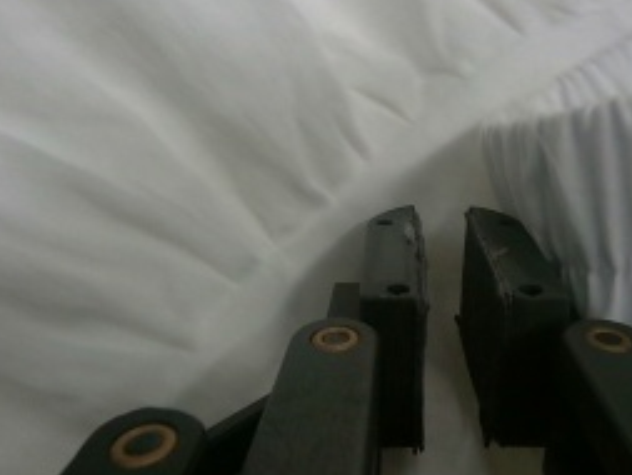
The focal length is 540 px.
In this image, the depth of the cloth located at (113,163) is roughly 0.12 metres.
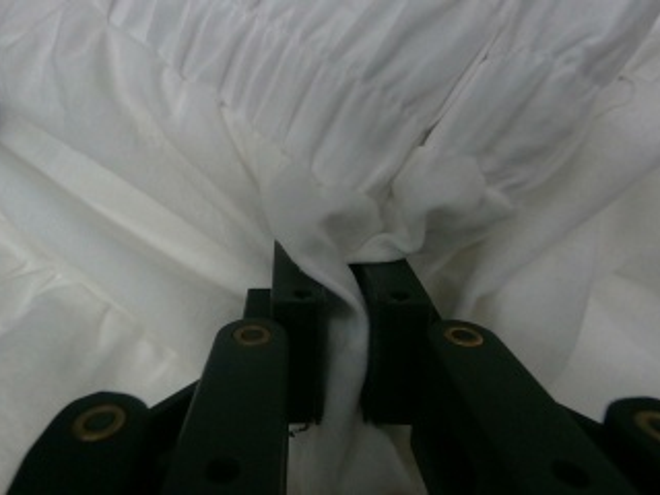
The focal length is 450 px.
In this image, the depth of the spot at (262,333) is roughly 0.07 metres.
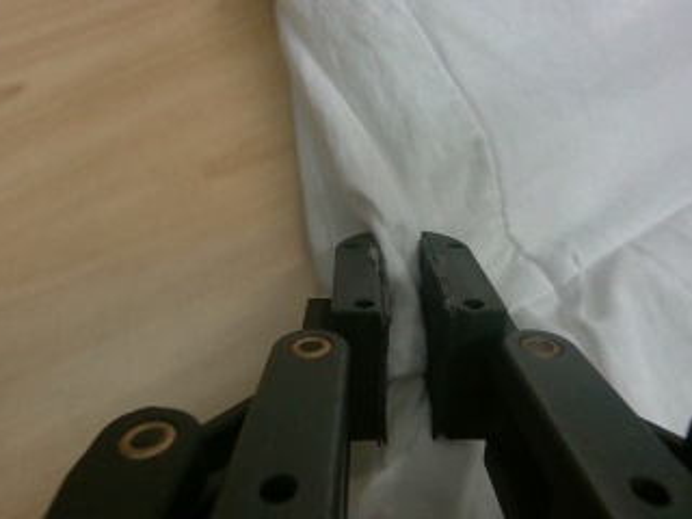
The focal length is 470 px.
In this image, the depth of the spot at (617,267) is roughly 0.10 metres.
